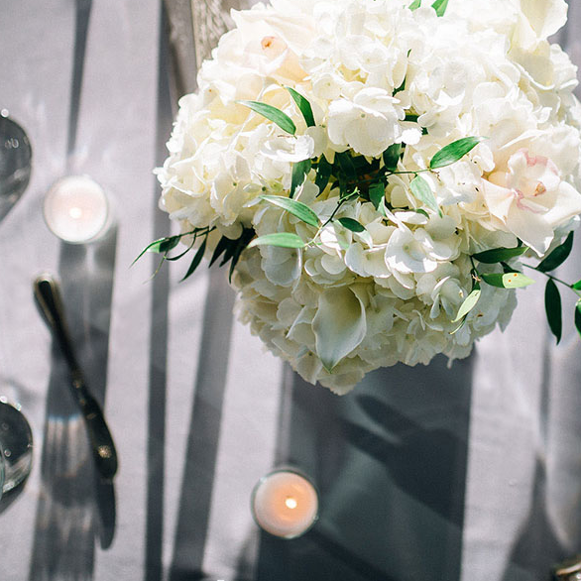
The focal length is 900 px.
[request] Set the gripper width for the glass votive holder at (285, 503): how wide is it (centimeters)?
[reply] Around 5.4 centimetres, I'd say.
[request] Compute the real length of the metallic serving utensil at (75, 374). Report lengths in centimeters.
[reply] Roughly 16.4 centimetres.
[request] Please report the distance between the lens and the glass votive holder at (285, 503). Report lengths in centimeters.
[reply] It's about 68.3 centimetres away.
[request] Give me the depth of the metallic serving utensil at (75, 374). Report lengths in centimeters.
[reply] About 69.7 centimetres.
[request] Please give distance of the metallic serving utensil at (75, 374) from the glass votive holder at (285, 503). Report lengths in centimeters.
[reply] My estimate is 19.0 centimetres.
